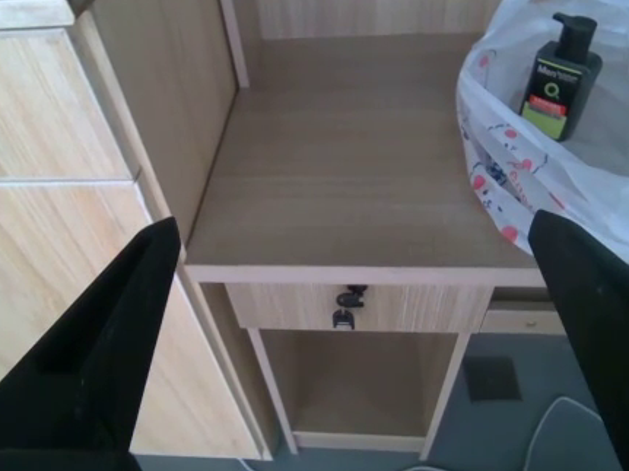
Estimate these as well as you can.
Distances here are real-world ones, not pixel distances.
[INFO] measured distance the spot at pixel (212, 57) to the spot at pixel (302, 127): 0.131m.
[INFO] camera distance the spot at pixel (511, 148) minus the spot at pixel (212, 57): -0.117m.
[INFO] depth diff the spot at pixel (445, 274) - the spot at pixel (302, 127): -0.144m.
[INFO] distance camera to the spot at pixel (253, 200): 0.515m.
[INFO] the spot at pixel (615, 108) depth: 0.515m.
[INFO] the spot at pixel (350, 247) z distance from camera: 0.465m.
